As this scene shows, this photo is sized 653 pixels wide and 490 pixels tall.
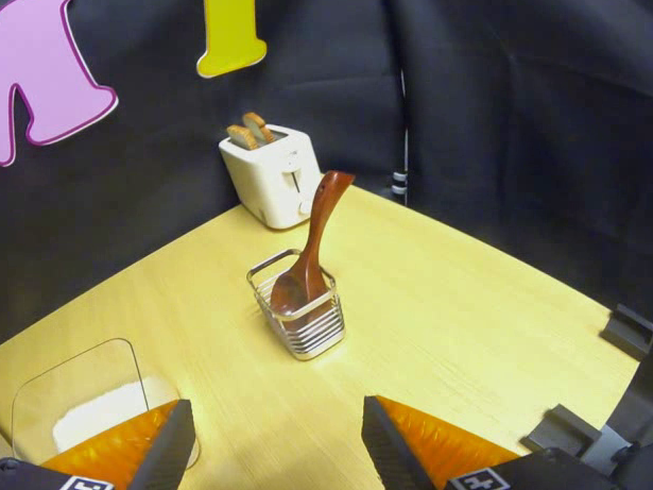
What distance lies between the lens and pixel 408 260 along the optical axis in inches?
18.88

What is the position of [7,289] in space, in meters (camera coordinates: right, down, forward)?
(-0.575, 0.087, 0.414)

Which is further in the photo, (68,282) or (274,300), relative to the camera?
(68,282)

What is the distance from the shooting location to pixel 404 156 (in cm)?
80.3

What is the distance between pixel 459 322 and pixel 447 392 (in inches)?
3.96

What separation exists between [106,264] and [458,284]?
2.016 feet

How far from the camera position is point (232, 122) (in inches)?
23.85

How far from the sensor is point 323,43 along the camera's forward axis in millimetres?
591

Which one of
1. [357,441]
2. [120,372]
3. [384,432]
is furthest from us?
[120,372]

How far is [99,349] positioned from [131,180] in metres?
0.33

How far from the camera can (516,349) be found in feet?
1.06

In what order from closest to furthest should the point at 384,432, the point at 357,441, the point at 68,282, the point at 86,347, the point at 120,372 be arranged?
the point at 384,432 < the point at 357,441 < the point at 120,372 < the point at 86,347 < the point at 68,282

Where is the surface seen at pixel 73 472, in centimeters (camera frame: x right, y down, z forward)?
(-7.2, 7.9, 5.9)

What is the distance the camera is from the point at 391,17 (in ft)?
1.91

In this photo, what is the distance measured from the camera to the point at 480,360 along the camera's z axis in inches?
12.80

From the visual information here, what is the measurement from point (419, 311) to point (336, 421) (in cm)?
17.8

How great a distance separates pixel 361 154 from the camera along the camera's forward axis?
77.1 cm

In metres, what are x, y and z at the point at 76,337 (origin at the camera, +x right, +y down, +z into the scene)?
(-0.427, 0.182, 0.455)

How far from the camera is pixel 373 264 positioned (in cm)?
48.8

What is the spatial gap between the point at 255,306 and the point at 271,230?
0.20m

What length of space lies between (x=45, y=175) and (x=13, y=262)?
0.19 m

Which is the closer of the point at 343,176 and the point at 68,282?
the point at 343,176
